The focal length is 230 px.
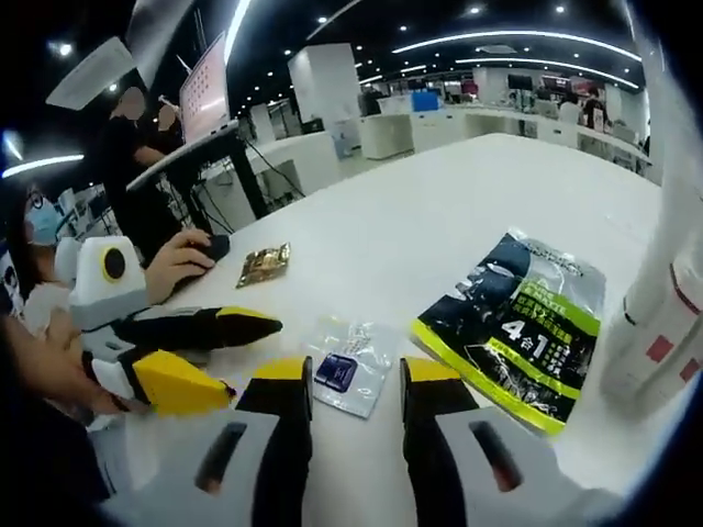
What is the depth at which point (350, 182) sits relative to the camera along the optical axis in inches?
16.75

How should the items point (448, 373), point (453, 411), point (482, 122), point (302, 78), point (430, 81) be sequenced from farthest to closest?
1. point (430, 81)
2. point (302, 78)
3. point (482, 122)
4. point (448, 373)
5. point (453, 411)

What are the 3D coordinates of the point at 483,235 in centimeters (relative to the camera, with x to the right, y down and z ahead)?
(13.1, -2.3, 21.3)

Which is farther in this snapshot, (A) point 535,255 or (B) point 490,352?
(A) point 535,255

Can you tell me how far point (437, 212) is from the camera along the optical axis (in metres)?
0.270

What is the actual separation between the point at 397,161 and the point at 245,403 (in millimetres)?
513

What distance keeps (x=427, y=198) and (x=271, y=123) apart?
17.850 feet

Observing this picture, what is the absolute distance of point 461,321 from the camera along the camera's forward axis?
0.139 m

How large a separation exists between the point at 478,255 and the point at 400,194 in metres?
0.173

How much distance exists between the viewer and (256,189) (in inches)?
25.40

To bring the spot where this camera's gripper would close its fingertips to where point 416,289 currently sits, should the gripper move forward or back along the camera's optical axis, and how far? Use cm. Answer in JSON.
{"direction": "forward", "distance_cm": 5.1}

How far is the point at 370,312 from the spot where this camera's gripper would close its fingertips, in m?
0.046

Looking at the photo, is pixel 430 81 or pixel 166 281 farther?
pixel 430 81

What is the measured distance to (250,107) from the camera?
418.8 cm

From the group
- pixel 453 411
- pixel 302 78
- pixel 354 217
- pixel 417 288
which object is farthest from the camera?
pixel 302 78

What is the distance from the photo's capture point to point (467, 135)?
6.460 ft

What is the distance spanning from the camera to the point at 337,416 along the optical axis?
111mm

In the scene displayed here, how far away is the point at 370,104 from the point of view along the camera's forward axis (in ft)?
9.761

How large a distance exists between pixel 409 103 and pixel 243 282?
3.062m

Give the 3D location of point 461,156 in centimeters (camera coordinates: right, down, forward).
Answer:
(24.5, -23.3, 46.1)

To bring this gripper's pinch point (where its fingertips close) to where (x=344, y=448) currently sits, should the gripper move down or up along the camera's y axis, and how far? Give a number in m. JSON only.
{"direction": "down", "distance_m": 0.048}

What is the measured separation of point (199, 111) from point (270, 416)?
0.654 meters

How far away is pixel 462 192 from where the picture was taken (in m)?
0.301

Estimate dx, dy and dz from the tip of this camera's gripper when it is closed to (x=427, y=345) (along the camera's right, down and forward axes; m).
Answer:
(0.033, -0.001, 0.004)

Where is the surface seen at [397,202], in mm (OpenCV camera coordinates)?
(57, -76, 314)

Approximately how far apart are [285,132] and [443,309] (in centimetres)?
551.1
